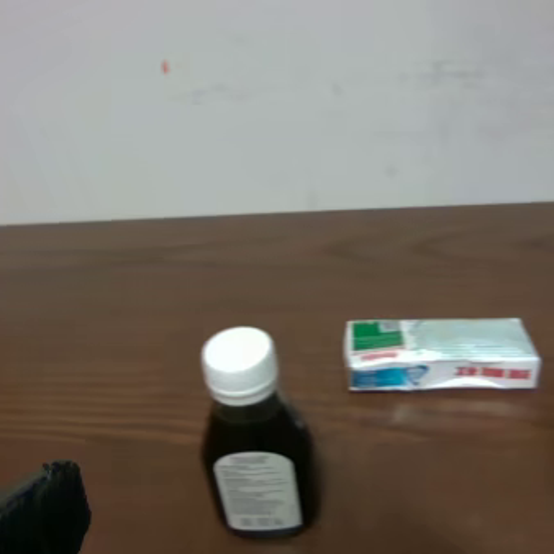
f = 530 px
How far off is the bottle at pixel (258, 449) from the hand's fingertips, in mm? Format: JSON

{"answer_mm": 143}

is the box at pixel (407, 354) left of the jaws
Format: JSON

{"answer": false}

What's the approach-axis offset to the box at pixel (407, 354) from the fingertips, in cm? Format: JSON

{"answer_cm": 21.5}

